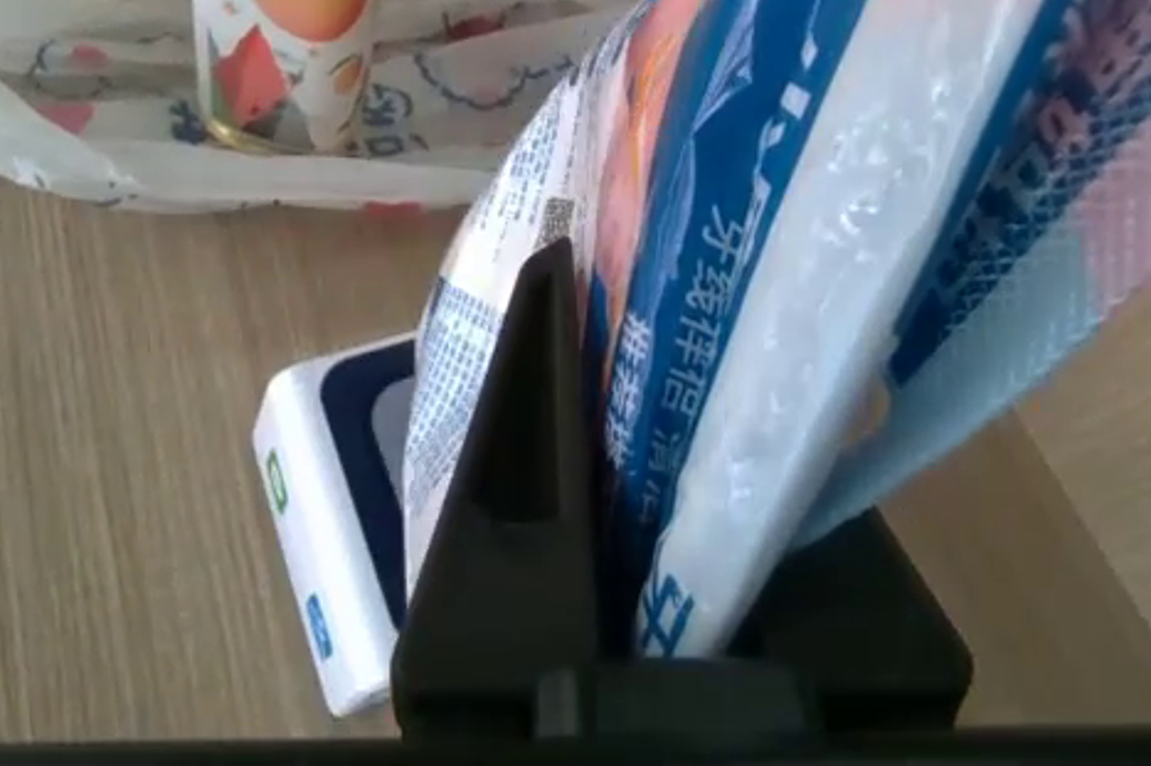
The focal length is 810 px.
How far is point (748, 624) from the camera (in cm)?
7.3
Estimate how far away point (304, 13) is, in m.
0.26
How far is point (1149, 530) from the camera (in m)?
0.34
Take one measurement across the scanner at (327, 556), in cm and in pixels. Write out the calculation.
True size ≈ 10.6 cm
Opposite edges: (323, 697), (334, 355)
Size in the image = √((334 - 323)² + (697 - 355)²) = 342 px
